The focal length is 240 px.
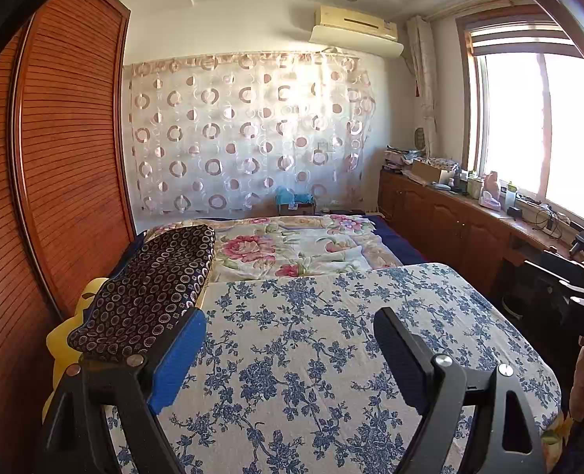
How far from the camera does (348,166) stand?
2058 millimetres

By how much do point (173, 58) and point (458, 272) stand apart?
2662 millimetres

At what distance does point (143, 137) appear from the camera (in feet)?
5.395

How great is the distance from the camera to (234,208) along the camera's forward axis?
2.029 meters

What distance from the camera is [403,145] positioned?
80.70 inches

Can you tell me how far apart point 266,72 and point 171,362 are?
2.096 m

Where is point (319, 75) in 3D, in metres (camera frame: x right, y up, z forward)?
(0.233, 1.364, 1.711)

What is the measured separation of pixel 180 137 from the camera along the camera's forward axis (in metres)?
1.723

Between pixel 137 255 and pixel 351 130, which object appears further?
pixel 351 130

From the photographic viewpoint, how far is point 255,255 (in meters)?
1.074

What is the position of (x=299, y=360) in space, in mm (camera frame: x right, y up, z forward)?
(10, -162, 289)

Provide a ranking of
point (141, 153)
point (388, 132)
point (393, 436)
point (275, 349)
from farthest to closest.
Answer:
point (388, 132), point (141, 153), point (275, 349), point (393, 436)

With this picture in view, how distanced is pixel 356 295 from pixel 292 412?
0.246m

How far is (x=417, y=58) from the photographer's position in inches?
59.46

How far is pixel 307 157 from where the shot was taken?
6.493 ft

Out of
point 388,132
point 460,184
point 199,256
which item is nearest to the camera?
point 199,256

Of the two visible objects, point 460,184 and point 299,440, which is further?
point 460,184

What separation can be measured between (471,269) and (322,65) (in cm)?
190.8

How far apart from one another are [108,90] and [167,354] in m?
1.263

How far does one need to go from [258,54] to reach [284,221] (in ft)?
4.672

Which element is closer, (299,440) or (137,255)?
(299,440)

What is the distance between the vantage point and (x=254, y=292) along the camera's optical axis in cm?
42.3

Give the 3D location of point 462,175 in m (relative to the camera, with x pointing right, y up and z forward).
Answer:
(1.276, 0.476, 1.457)
